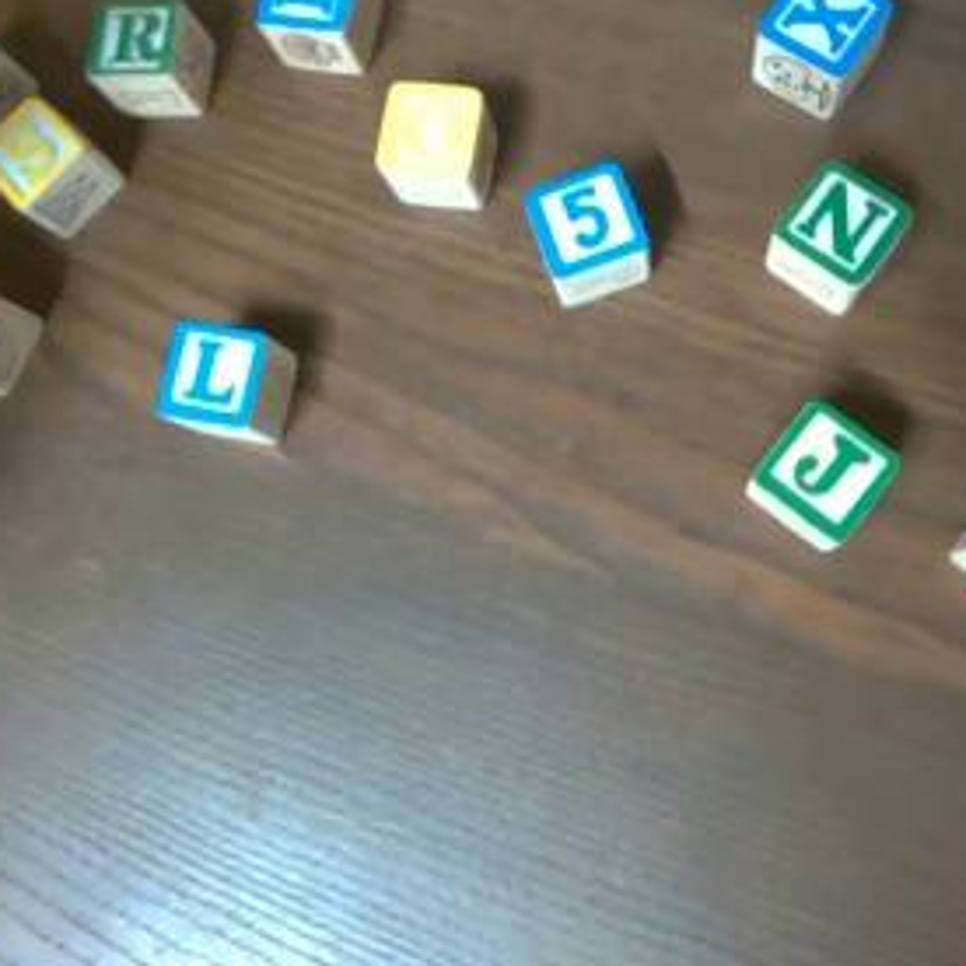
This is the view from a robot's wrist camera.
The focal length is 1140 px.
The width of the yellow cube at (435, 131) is 3.7 centimeters.
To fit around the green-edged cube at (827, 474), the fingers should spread 3.0 centimeters.
